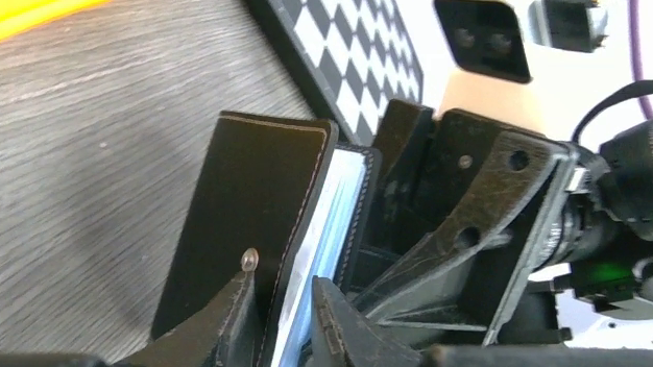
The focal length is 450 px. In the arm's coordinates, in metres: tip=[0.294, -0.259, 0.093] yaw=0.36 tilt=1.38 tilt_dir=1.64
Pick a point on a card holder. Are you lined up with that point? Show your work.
Card holder: at (268, 154)
Spot straight below the gripper: (123, 306)
Offset right in the image ≈ -0.014 m (measured in the arm's xy plane; from this camera angle, the point appears right of the landing spot)
Offset up in the image ≈ 0.039 m
Image right, in the arm's axes = (cos(yaw), sin(yaw)) = (cos(0.36), sin(0.36)) = (0.936, 0.352)
Image up, in the arm's axes = (-sin(yaw), cos(yaw)) = (-0.352, 0.936)
Move = offset right × image right + offset up × image up = -0.014 × (0.936, 0.352) + 0.039 × (-0.352, 0.936) = (-0.027, 0.032) m
Goal = tip + move = (0.294, -0.259) + (-0.027, 0.032) = (0.267, -0.227) m
Length of the move = √((-0.027)² + 0.032²) = 0.042 m
Lined up (within 0.02 m)? 0.042 ≥ 0.02, so no
